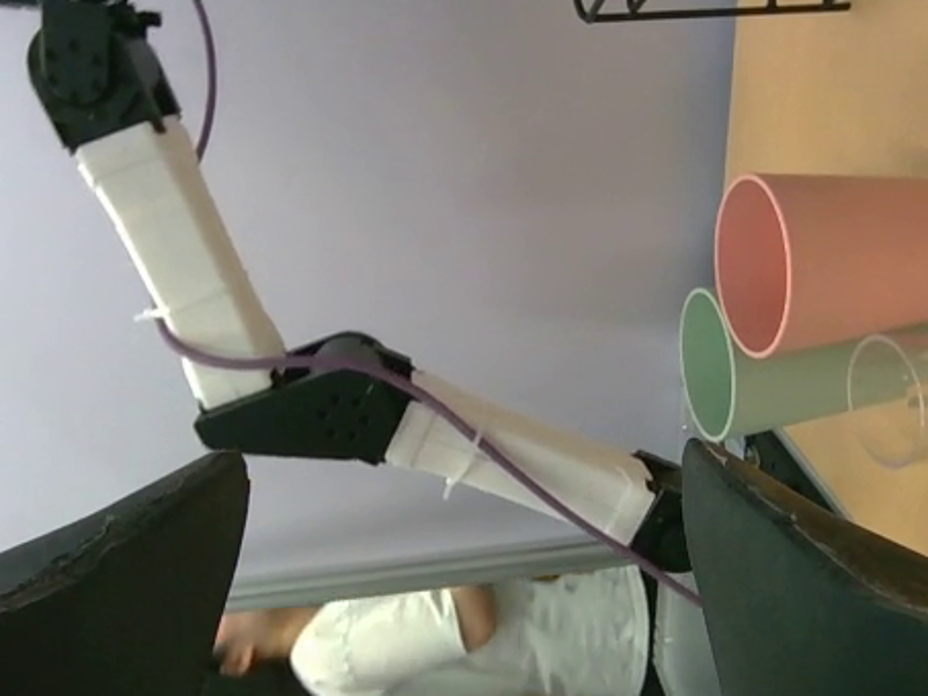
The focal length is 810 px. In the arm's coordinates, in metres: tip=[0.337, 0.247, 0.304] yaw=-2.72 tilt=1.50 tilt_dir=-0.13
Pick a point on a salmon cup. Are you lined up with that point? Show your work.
Salmon cup: at (877, 263)
Where the gripper would land if lowered straight down: right of the picture
Error right in the picture: about -0.188 m
Error up in the picture: about -0.010 m
Picture right, in the arm's axes = (cos(yaw), sin(yaw)) = (cos(-2.72), sin(-2.72)) = (-0.912, -0.409)
Picture up, in the arm's axes = (-sin(yaw), cos(yaw)) = (0.409, -0.912)
Move = error right * picture right + error up * picture up = -0.188 * (-0.912, -0.409) + (-0.010) * (0.409, -0.912) = (0.167, 0.086) m
New position = tip + move = (0.337, 0.247) + (0.167, 0.086) = (0.504, 0.333) m
Length of the move = sqrt(0.167^2 + 0.086^2) = 0.188 m
Lined up (within 0.02 m)? 0.188 >= 0.02, so no
